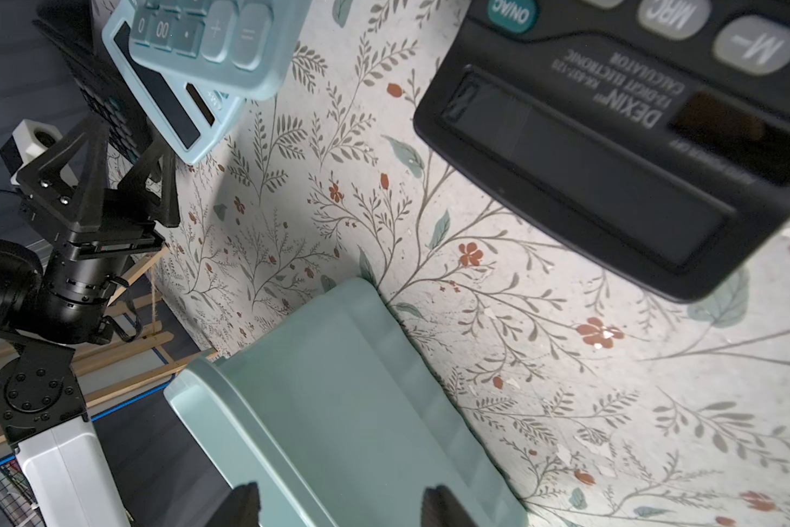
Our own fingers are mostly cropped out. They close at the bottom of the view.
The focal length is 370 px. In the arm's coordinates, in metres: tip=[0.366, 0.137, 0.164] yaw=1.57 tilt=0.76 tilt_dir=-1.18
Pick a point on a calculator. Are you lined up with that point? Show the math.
Calculator: at (654, 111)
Going straight down, the gripper lands at: (552, 237)
Offset right in the image ≈ 0.017 m
Offset up in the image ≈ 0.064 m
Image right, in the arm's axes = (cos(yaw), sin(yaw)) = (cos(1.57), sin(1.57)) = (0.001, 1.000)
Image up, in the arm's axes = (-sin(yaw), cos(yaw)) = (-1.000, 0.001)
Move = offset right × image right + offset up × image up = 0.017 × (0.001, 1.000) + 0.064 × (-1.000, 0.001) = (-0.064, 0.017) m
New position = tip + move = (0.366, 0.137) + (-0.064, 0.017) = (0.302, 0.154) m
Distance to move = √((-0.064)² + 0.017²) = 0.066 m
Lined up (within 0.02 m)? 0.066 ≥ 0.02, so no
